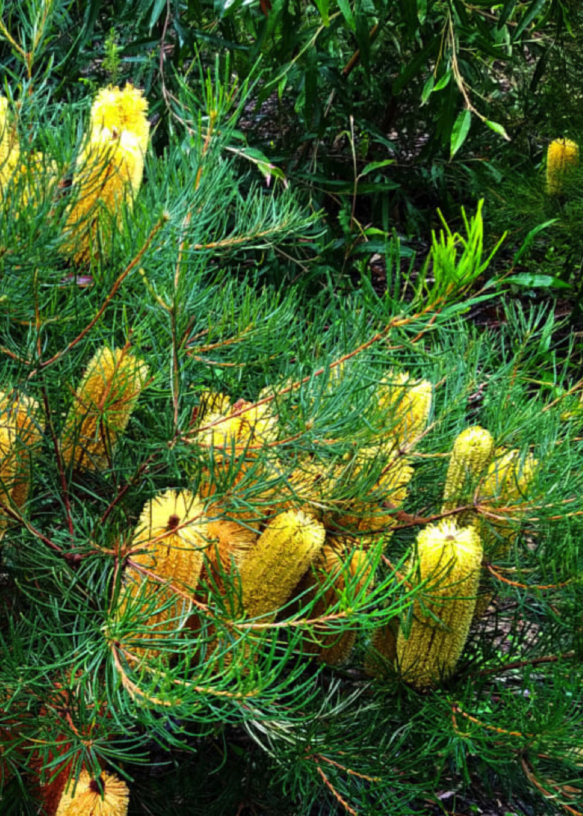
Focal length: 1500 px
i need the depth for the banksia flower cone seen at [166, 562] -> 1.4m.
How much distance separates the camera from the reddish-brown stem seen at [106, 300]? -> 1.4m.
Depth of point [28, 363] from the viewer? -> 1.4m.
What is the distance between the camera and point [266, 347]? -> 1.6m.
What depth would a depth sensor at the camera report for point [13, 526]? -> 1.5m.
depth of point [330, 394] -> 1.4m.
